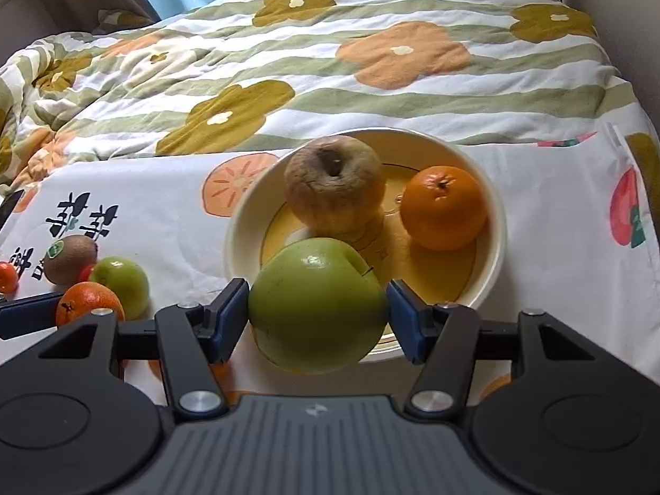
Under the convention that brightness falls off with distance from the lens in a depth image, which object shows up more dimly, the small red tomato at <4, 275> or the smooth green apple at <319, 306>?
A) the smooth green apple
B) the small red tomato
B
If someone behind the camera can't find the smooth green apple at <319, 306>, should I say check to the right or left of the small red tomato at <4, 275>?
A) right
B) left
A
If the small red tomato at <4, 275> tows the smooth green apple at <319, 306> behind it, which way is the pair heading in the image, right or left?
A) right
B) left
B
